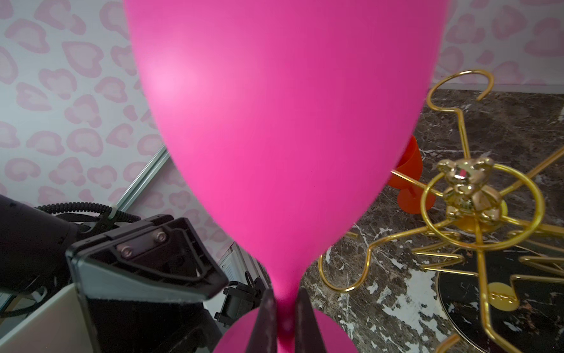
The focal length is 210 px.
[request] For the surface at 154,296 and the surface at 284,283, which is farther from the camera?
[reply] surface at 154,296
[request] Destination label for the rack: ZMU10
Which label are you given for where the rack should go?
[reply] ZMU10
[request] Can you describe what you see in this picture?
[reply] A large, smooth pink object fills the middle of the view close to the camera, with a gold wire rack on a dark marbled surface to the right, something red behind, black gripper parts at the lower left and a pink heart-patterned backdrop.
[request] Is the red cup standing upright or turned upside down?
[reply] I can't tell for sure, because the pink object in front hides part of it.
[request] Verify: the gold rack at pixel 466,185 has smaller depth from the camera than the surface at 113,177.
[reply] yes
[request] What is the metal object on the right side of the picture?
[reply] A gold wire rack
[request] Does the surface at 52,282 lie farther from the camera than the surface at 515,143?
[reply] no
